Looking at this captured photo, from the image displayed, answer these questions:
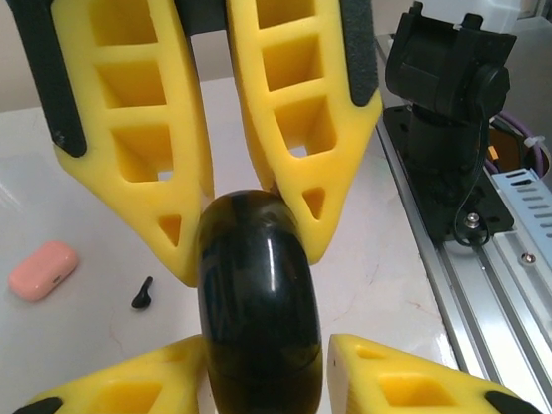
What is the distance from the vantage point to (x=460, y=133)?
34.2cm

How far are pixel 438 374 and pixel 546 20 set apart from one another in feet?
2.290

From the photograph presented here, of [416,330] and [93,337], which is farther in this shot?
[93,337]

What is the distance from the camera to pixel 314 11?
7.0 centimetres

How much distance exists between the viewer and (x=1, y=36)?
0.600 meters

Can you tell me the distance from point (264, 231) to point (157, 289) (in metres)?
0.305

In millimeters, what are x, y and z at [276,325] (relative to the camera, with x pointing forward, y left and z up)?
(62, 0, -19)

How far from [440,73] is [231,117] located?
290 millimetres

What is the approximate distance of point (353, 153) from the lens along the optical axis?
7.6 centimetres

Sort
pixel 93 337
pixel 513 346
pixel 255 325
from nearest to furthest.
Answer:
pixel 255 325 → pixel 513 346 → pixel 93 337

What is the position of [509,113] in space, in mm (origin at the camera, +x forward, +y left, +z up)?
(453, -268, 108)

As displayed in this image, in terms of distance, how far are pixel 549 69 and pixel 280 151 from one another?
22.54 inches

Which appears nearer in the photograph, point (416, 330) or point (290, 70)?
point (290, 70)

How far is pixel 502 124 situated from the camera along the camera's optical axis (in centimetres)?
42.1

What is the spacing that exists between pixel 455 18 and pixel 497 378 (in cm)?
25.1

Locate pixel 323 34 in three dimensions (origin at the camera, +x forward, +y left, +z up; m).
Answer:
(0.071, -0.009, 0.031)

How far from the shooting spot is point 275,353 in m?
0.063

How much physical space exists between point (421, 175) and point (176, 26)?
0.352m

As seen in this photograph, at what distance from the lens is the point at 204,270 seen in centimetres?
6.7

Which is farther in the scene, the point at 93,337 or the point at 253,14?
the point at 93,337

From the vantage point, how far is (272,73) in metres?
0.078

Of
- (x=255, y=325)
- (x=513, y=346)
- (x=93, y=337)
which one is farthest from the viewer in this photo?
(x=93, y=337)

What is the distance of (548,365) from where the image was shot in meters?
0.262
